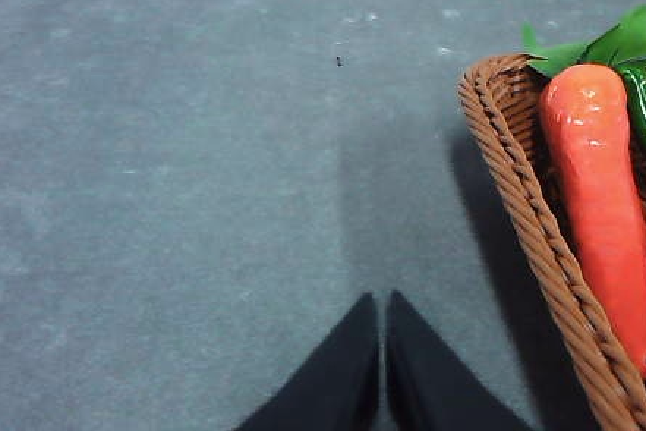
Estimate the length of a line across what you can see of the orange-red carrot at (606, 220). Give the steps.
True span ≈ 2.8 cm
Endpoints: (571, 226), (642, 215)
Span in the image = √((642 - 571)² + (226 - 215)²) = 72 px
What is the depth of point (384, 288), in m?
0.292
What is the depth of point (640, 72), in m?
0.325
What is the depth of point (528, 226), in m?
0.231
